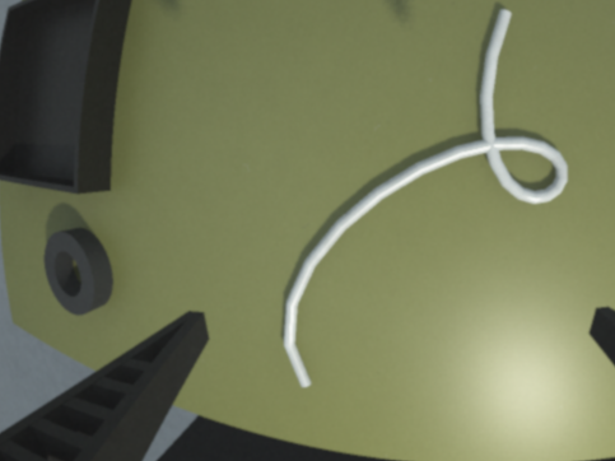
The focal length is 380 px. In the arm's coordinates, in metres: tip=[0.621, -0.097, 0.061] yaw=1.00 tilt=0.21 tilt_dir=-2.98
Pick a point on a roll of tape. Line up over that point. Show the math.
Roll of tape: at (88, 265)
Going straight down, the gripper lands at: (415, 238)
Gap right in the image: about -0.199 m
Gap up in the image: about -0.029 m
Image right, in the arm's axes = (cos(yaw), sin(yaw)) = (cos(1.00), sin(1.00)) = (0.540, 0.841)
Image up, in the arm's axes = (-sin(yaw), cos(yaw)) = (-0.841, 0.540)
Move = gap right * image right + gap up * image up = -0.199 * (0.540, 0.841) + (-0.029) * (-0.841, 0.540) = (-0.083, -0.183) m
Target = tip + move = (0.621, -0.097) + (-0.083, -0.183) = (0.538, -0.280) m
Length of the move = sqrt((-0.083)^2 + (-0.183)^2) = 0.201 m
Lined up to begin with (within 0.02 m)? 0.201 >= 0.02, so no
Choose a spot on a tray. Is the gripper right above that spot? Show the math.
Tray: at (54, 85)
Going straight down, the gripper lands at: (415, 238)
Gap right in the image: about -0.260 m
Gap up in the image: about 0.094 m
Image right, in the arm's axes = (cos(yaw), sin(yaw)) = (cos(1.00), sin(1.00)) = (0.540, 0.841)
Image up, in the arm's axes = (-sin(yaw), cos(yaw)) = (-0.841, 0.540)
Move = gap right * image right + gap up * image up = -0.260 * (0.540, 0.841) + 0.094 * (-0.841, 0.540) = (-0.219, -0.168) m
Target = tip + move = (0.621, -0.097) + (-0.219, -0.168) = (0.402, -0.265) m
Length of the move = sqrt((-0.219)^2 + (-0.168)^2) = 0.276 m
Lined up (within 0.02 m)? 0.276 >= 0.02, so no
